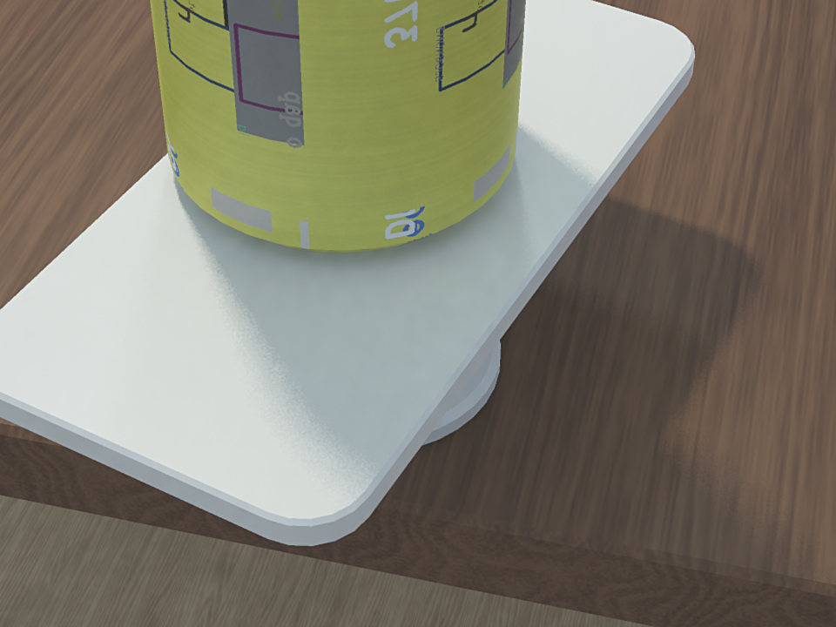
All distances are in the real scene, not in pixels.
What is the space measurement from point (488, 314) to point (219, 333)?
0.191 feet

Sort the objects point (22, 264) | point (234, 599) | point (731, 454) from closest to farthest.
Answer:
point (731, 454) → point (22, 264) → point (234, 599)

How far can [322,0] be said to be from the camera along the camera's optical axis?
12.81 inches

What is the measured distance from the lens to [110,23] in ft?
1.805

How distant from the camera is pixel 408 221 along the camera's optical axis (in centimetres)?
36.8

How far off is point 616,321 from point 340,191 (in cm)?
11.9

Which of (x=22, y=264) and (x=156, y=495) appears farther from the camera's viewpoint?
(x=22, y=264)

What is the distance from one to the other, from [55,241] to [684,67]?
18.0cm

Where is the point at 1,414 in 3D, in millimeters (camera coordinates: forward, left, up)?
(349, 87, -21)

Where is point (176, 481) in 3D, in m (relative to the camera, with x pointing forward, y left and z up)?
(0.331, 0.048, -0.033)

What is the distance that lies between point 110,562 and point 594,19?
1.044 m

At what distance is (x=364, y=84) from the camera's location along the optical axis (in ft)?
1.115

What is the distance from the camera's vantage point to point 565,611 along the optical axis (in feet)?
4.501

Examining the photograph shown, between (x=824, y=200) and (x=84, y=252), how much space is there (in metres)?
0.223

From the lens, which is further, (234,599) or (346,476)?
(234,599)

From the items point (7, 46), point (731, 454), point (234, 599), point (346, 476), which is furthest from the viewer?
point (234, 599)

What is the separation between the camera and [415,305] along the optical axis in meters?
0.366

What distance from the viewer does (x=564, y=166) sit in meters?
0.401

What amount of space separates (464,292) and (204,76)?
0.073 metres

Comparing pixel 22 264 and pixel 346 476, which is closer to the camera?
pixel 346 476

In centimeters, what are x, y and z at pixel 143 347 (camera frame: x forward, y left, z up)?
(35.6, 5.8, -0.7)

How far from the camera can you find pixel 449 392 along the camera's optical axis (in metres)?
0.350

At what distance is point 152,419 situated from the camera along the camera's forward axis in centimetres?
34.1
